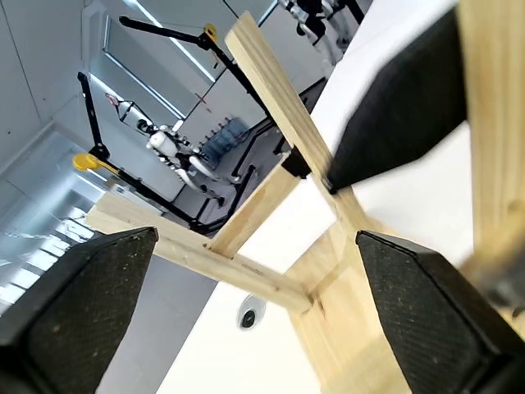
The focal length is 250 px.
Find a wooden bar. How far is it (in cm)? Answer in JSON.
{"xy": [113, 215], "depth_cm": 16.5}
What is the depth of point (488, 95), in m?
0.072
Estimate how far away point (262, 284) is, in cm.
23.7
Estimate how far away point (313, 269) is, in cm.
29.0
